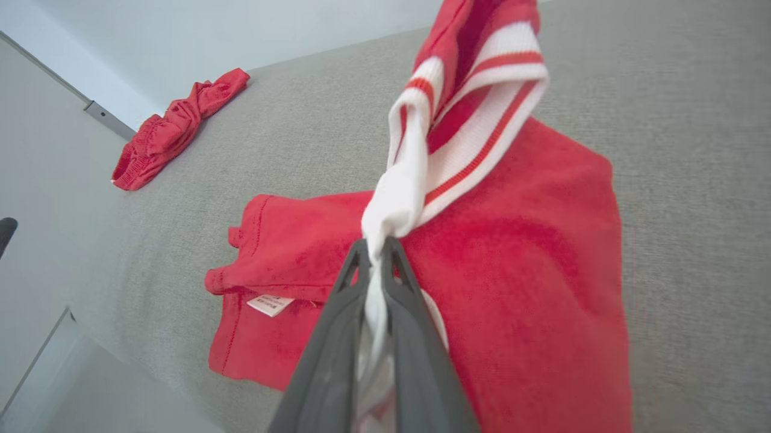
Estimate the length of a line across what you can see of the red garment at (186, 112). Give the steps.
Actual size ≈ 25.5 cm
Edge pixels: (115, 184), (227, 72)
Apparent size = √((227 - 115)² + (184 - 72)²) = 158 px
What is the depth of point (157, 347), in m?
0.29
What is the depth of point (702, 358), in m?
0.13
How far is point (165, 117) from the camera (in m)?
0.45
